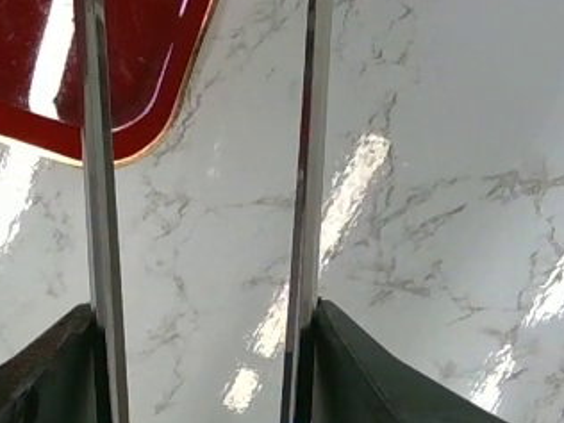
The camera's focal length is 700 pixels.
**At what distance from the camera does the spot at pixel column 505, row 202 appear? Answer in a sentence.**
The distance from the camera to the spot at pixel column 505, row 202 is 11.1 inches.

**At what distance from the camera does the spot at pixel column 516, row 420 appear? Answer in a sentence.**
The distance from the camera to the spot at pixel column 516, row 420 is 12.5 inches.

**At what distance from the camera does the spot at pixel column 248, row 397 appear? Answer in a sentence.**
The distance from the camera to the spot at pixel column 248, row 397 is 11.8 inches.

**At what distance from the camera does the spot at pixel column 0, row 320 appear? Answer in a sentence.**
The distance from the camera to the spot at pixel column 0, row 320 is 10.7 inches.

